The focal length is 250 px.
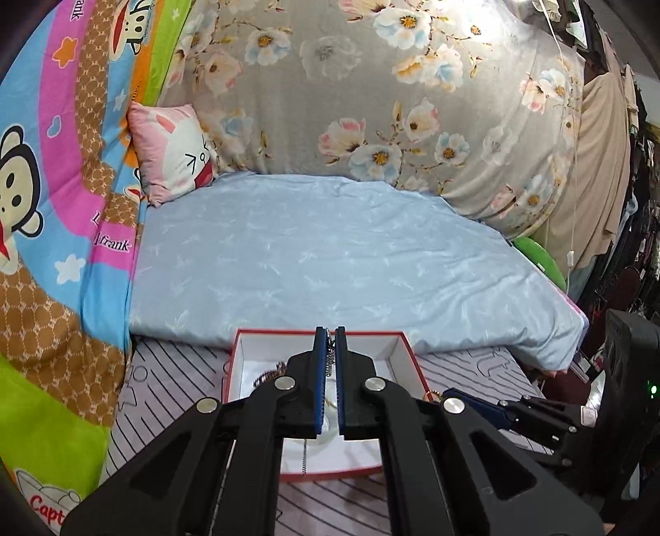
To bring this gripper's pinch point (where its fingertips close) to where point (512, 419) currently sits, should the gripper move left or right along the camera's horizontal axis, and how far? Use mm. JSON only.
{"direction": "right", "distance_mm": 125}

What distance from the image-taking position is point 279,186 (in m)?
0.89

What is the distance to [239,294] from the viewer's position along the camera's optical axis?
1.297 feet

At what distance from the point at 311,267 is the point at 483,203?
38.12 inches

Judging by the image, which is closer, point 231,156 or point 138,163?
point 138,163

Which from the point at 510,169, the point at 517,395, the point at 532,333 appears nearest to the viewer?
the point at 517,395

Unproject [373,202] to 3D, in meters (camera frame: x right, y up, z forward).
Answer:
(0.163, 0.242, 0.913)

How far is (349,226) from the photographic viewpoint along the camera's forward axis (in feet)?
2.34

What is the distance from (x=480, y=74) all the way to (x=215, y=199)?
114.9 cm

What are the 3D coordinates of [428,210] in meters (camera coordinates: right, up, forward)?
(0.405, 0.236, 0.969)

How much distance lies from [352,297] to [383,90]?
80.1 centimetres

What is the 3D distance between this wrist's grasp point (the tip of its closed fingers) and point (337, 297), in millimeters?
307

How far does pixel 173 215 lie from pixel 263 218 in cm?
25.8

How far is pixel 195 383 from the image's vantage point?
0.918ft

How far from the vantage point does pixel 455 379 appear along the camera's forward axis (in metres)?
0.34

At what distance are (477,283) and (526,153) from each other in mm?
793

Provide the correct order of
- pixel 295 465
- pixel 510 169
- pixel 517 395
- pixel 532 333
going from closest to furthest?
pixel 295 465
pixel 517 395
pixel 532 333
pixel 510 169

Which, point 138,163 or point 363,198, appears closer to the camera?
point 138,163

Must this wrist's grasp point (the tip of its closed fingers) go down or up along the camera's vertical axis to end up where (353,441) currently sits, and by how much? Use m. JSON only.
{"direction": "down", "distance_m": 0.175}

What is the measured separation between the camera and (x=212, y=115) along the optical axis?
783 mm

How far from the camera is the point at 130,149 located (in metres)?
0.53

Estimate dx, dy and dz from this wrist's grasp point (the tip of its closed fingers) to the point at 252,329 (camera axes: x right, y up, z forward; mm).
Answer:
(-99, -44, 177)

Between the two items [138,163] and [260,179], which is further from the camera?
[260,179]

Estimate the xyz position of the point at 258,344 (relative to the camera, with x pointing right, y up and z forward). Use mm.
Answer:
(-96, -103, 320)

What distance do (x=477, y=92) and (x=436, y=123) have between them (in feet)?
0.84

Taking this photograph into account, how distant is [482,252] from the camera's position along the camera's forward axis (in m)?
0.76

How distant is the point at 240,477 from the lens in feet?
0.12
